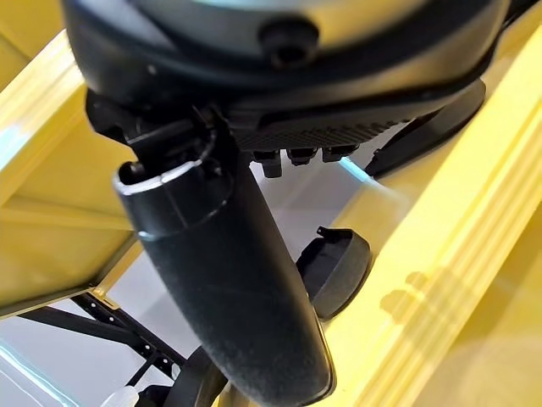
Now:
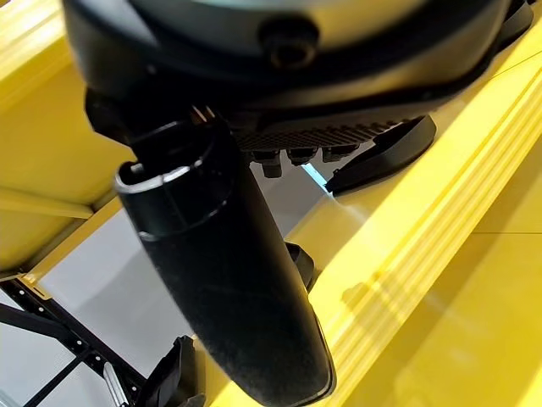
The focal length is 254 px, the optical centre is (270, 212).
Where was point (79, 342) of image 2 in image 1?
[147, 347]
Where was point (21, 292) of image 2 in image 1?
[93, 304]
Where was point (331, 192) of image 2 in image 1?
[372, 176]
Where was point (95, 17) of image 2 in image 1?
on the gripper
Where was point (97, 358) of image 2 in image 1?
[165, 360]
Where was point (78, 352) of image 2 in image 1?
[147, 356]
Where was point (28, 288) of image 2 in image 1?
[99, 300]
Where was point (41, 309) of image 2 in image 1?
[111, 318]
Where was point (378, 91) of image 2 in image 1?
on the gripper
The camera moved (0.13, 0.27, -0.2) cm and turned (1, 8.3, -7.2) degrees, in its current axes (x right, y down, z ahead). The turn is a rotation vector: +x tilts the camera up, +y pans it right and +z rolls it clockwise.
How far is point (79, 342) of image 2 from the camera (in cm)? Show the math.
Match in image 1: (147, 347)
Lens distortion: small
Without the rotation = (147, 347) rotated by (-1, -8.3, 7.2) degrees = (78, 345)
Disparity in y = 345 - 342 = 3 px, too small to triangulate
Depth by eye: about 57.5 cm
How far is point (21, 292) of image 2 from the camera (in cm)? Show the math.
Match in image 1: (93, 304)
Lens distortion: small
Without the rotation = (93, 304) rotated by (-1, -8.3, 7.2) degrees = (18, 293)
Disparity in x = 18 - 21 = -3 px, too small to triangulate
Depth by eye: about 55.0 cm
